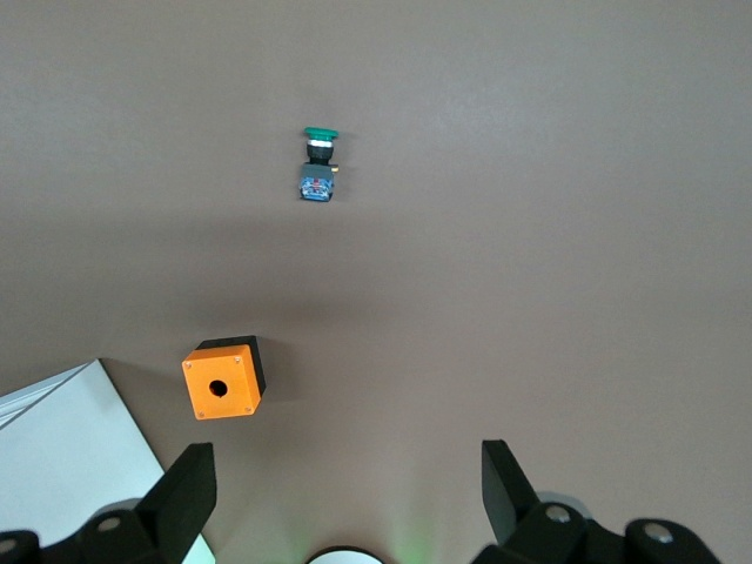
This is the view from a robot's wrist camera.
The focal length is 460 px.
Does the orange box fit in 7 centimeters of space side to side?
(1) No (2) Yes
1

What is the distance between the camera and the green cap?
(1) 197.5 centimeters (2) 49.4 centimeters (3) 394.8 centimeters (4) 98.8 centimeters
2

